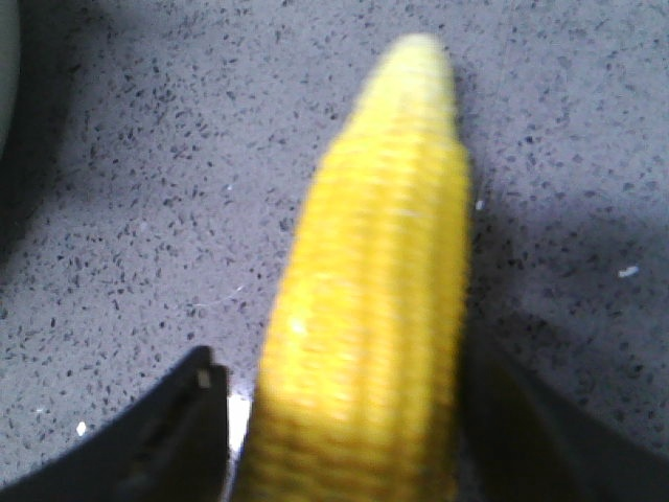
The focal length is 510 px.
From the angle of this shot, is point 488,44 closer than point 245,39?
Yes

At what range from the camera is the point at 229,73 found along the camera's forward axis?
186mm

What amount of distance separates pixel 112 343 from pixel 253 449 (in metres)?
0.09

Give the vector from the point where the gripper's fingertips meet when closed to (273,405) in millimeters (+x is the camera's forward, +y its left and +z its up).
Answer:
(-10, 15, -2)

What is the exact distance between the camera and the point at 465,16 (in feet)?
0.56

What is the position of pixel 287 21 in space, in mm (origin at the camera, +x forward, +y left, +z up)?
(186, 16, 78)

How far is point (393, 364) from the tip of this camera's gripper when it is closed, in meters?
0.02

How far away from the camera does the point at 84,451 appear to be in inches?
2.94

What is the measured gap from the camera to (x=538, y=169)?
15.4 centimetres

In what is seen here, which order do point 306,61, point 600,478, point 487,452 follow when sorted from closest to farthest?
point 600,478 → point 487,452 → point 306,61

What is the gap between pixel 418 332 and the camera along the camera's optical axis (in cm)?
10.7

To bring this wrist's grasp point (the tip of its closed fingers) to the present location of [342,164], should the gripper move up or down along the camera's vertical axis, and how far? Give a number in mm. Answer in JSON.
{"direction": "up", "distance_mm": 50}

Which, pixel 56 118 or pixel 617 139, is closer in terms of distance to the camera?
pixel 617 139

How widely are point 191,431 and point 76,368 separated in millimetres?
99

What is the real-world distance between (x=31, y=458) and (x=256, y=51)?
155mm

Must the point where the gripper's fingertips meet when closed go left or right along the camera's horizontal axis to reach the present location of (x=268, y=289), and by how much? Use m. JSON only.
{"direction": "left", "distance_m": 0.023}

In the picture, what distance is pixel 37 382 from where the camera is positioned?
0.17 metres

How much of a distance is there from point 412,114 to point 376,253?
0.126 feet

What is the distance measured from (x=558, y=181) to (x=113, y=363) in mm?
150

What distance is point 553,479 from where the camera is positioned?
0.230ft

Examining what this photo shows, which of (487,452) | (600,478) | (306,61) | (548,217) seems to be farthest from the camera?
(306,61)

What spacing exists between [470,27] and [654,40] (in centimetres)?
5.4

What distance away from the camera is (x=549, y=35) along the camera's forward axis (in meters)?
0.16

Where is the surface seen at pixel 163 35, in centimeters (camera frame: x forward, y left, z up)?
(19.6, 6.3, 7.7)

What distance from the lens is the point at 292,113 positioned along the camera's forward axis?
177mm

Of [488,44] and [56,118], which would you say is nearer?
[488,44]

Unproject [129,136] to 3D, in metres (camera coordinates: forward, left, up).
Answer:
(0.188, 0.074, 0.037)
